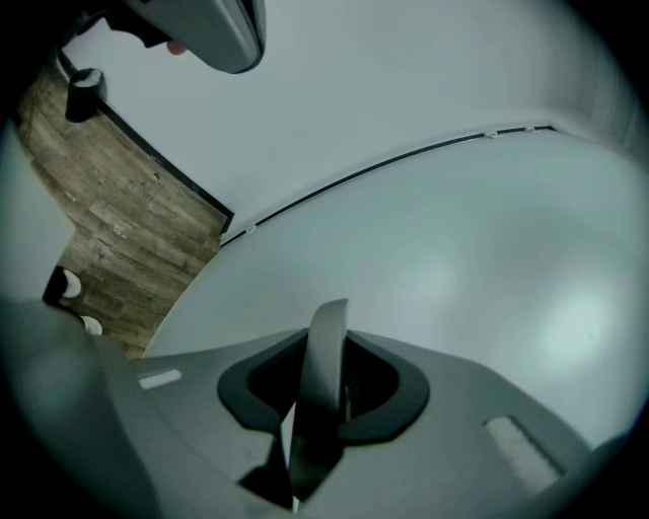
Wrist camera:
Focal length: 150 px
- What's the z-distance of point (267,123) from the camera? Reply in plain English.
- The camera is 553 mm from point (267,123).
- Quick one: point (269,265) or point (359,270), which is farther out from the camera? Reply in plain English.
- Farther: point (269,265)
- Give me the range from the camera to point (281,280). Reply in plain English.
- Estimated at 543 mm.
